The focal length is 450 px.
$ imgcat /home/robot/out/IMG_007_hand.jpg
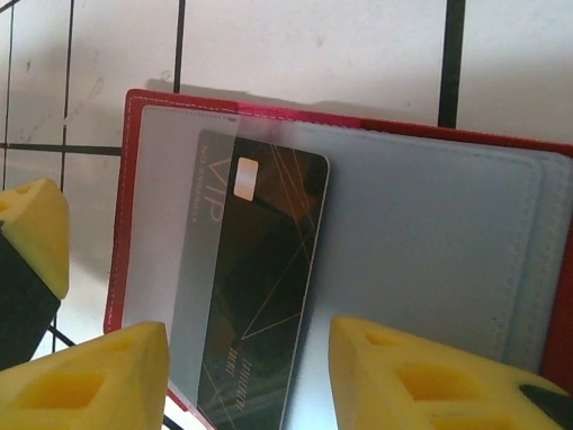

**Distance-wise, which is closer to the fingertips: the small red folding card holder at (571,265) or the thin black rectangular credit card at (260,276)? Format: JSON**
{"value": "thin black rectangular credit card"}

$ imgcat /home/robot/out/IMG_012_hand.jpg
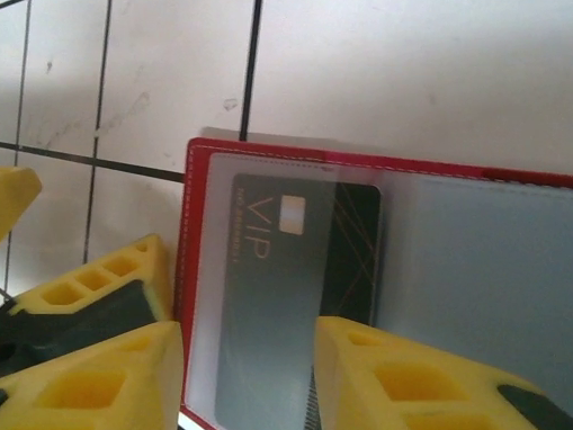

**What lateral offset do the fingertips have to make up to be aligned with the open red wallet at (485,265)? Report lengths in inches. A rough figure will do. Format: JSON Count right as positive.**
{"right_in": 2}

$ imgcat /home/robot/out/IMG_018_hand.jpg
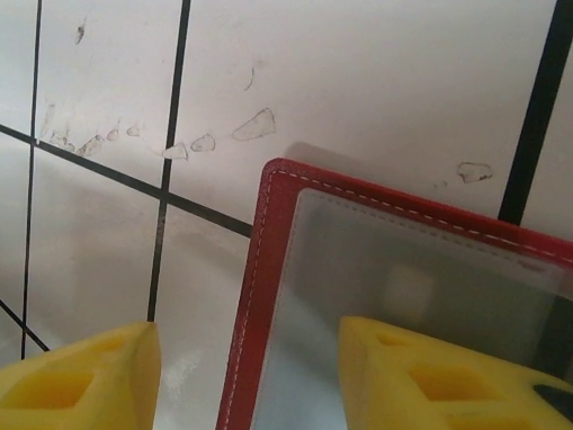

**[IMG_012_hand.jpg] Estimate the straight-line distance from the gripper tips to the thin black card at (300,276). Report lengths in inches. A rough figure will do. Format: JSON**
{"value_in": 2}

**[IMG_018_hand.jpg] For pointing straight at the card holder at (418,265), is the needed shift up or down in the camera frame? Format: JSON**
{"value": "up"}

